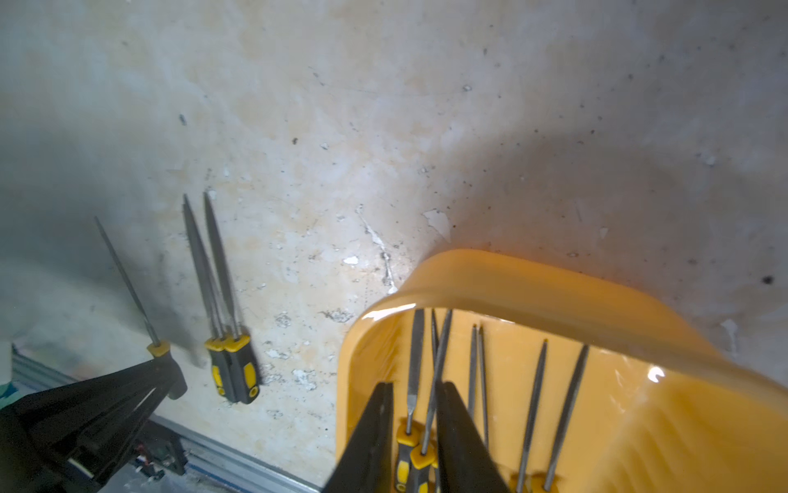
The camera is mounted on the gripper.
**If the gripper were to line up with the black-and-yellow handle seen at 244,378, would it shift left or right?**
Left, I think.

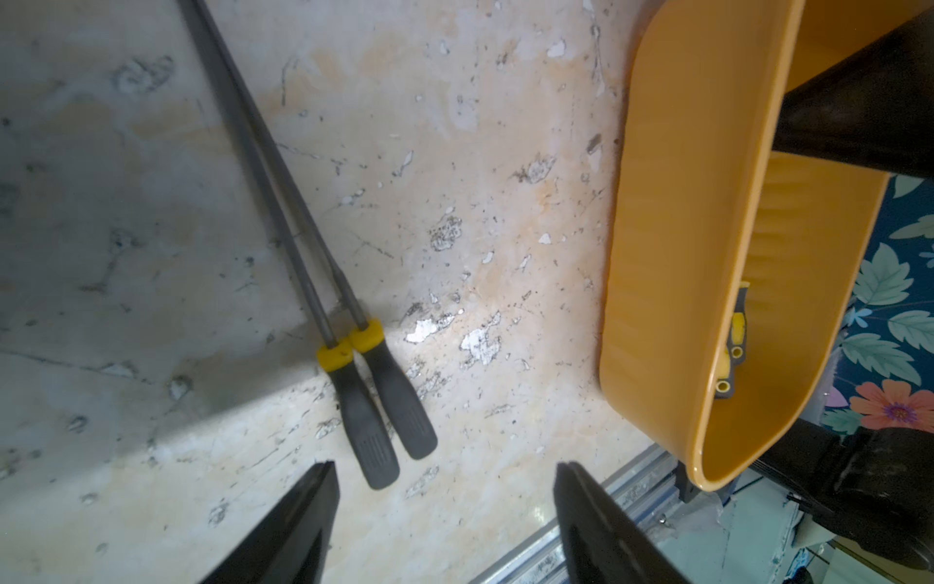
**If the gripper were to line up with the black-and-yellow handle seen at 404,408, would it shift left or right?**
Left, I think.

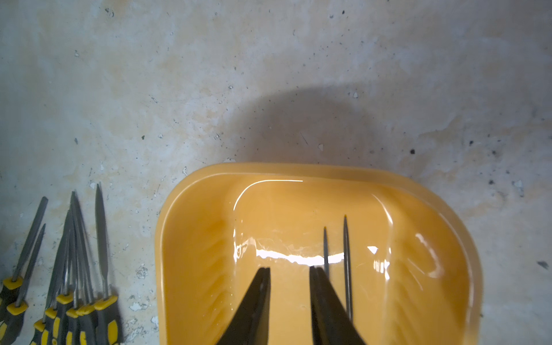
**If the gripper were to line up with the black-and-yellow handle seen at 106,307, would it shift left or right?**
Left, I think.

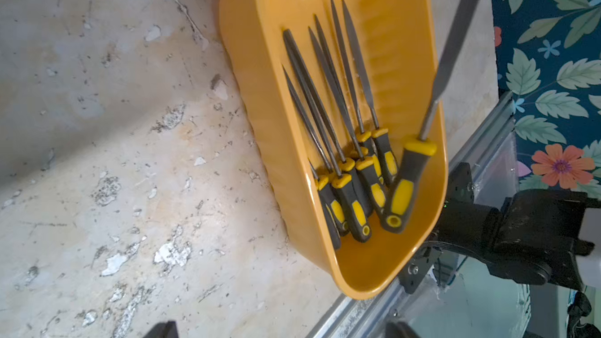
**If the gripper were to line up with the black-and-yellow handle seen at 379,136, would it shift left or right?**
Right, I think.

